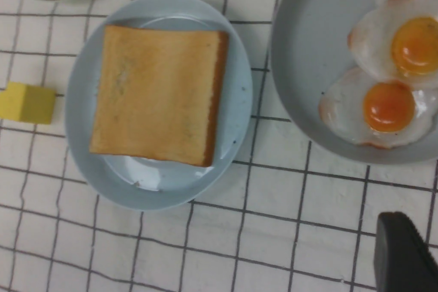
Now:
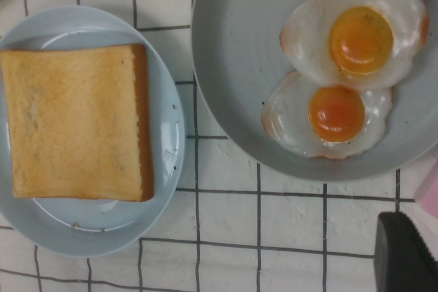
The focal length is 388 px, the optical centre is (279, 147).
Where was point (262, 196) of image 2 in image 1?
[308, 175]
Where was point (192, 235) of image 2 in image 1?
[240, 204]
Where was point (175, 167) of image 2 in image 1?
[235, 141]
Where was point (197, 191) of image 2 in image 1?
[250, 165]
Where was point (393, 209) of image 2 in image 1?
[430, 201]
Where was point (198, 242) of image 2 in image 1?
[244, 210]
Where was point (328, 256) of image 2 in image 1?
[362, 236]
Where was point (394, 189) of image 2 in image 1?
[433, 180]
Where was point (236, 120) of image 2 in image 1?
[297, 104]
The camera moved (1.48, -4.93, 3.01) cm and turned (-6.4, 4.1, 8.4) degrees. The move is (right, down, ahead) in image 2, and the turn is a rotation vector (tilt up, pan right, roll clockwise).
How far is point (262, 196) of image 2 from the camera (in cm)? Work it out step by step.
Match in image 1: (308, 175)
Lens distortion: small
With the camera's turn undone = (308, 175) rotated by (6.4, -4.1, -8.4) degrees = (281, 129)
Shift in y = 129 - 196 = -67 px
Pixels from centre = 129 - 147 = -18 px
Depth = (focal length * move down - pixels from centre * move ahead) / shift = (388 * (-4.93) - (-18) * 3.01) / (-67) = (-1912.84 - (-54.18)) / (-67) = -1858.66 / (-67) = 27.7 cm
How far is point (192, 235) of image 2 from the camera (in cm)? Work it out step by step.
Match in image 1: (240, 204)
Lens distortion: small
With the camera's turn undone = (240, 204) rotated by (6.4, -4.1, -8.4) degrees = (218, 168)
Shift in y = 168 - 235 = -67 px
Pixels from centre = 168 - 147 = 21 px
Depth = (focal length * move down - pixels from centre * move ahead) / shift = (388 * (-4.93) - 21 * 3.01) / (-67) = (-1912.84 - 63.21) / (-67) = -1976.05 / (-67) = 29.5 cm
